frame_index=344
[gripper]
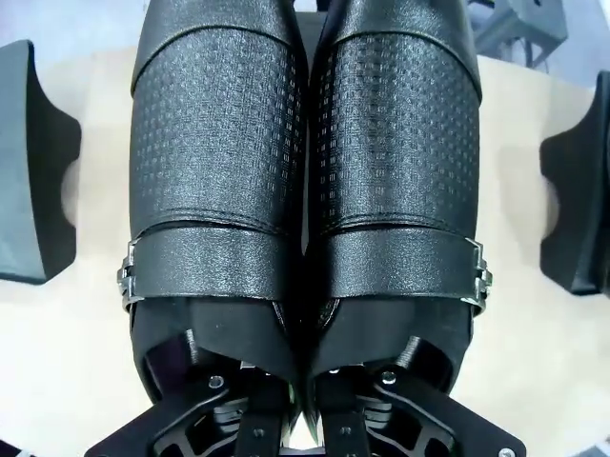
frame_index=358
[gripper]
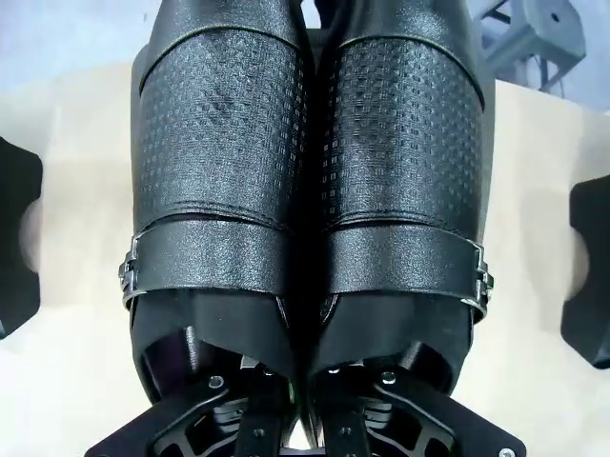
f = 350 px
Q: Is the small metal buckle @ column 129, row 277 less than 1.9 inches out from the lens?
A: No
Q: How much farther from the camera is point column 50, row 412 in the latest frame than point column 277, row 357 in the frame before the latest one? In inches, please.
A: 7.2
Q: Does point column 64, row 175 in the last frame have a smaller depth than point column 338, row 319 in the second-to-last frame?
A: No
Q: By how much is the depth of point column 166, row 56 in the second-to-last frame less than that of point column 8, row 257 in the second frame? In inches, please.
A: 5.4
